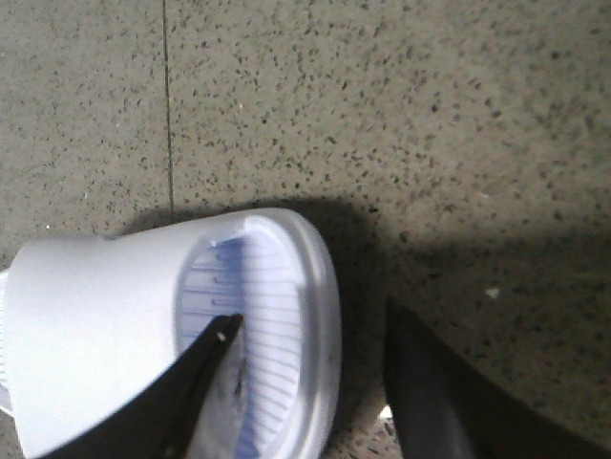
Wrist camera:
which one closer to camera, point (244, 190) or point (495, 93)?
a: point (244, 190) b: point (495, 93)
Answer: b
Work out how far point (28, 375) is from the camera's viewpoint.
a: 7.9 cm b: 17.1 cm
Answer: b
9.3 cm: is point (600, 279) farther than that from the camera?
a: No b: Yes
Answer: b
